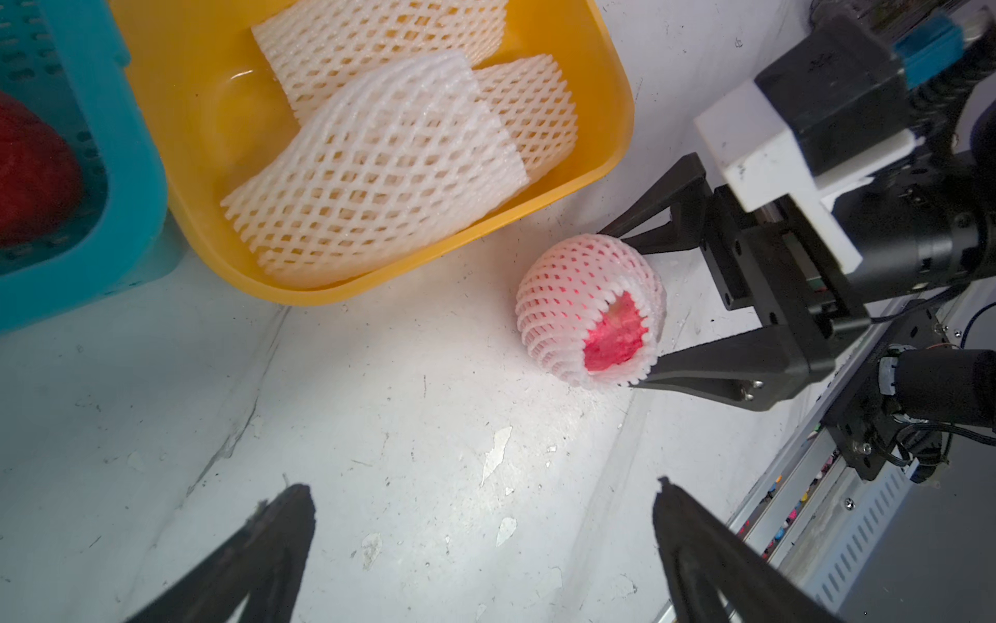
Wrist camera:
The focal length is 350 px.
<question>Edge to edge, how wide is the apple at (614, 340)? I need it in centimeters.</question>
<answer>Around 2.5 cm, I'd say.</answer>
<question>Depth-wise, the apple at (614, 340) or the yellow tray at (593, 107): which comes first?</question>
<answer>The apple is the nearer one.</answer>
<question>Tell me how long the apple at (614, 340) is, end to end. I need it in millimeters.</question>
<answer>About 41 mm, I think.</answer>
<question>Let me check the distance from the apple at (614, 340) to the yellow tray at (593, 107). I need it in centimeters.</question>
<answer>I'd say 14.7 cm.</answer>
